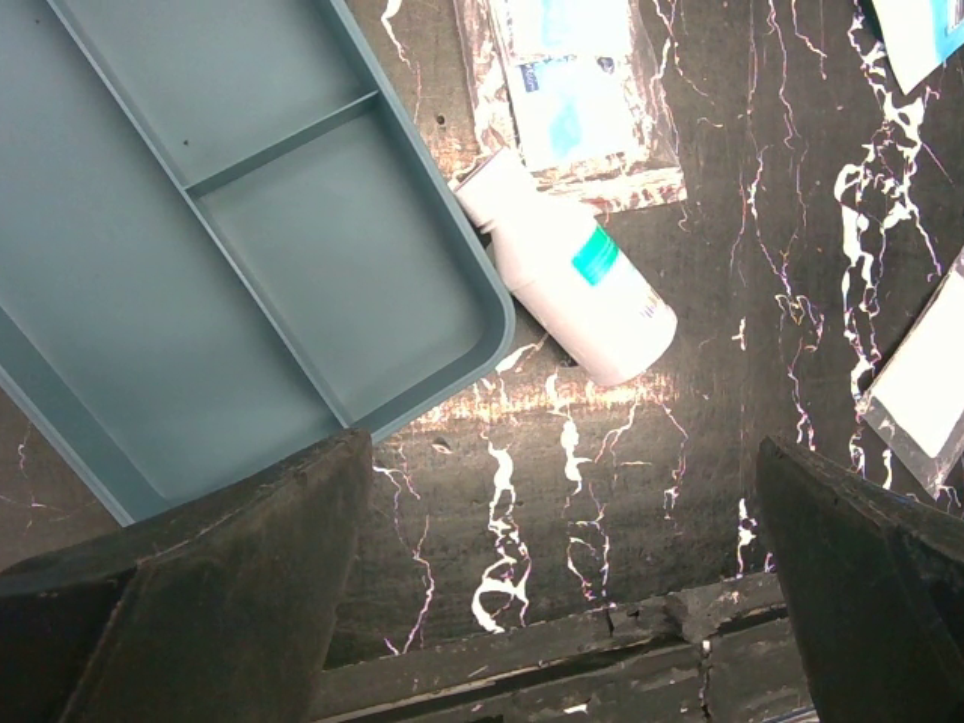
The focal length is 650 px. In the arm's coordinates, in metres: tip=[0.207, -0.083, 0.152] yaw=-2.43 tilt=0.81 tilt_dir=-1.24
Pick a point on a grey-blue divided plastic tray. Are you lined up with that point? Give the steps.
Grey-blue divided plastic tray: pixel (225, 294)
Spot straight below the gripper: (460, 375)
Offset right in the image ≈ -0.083 m
Offset up in the image ≈ 0.032 m
Image right, in the arm's axes = (cos(yaw), sin(yaw)) = (cos(-2.43), sin(-2.43)) = (-0.757, -0.653)
Image up, in the arm's axes = (-sin(yaw), cos(yaw)) = (0.653, -0.757)
Move = offset right × image right + offset up × image up = -0.083 × (-0.757, -0.653) + 0.032 × (0.653, -0.757) = (0.084, 0.030) m
New position = tip + move = (0.207, -0.083) + (0.084, 0.030) = (0.291, -0.053) m
Length of the move = √(0.084² + 0.030²) = 0.089 m
Lined up (within 0.02 m)? 0.089 ≥ 0.02, so no
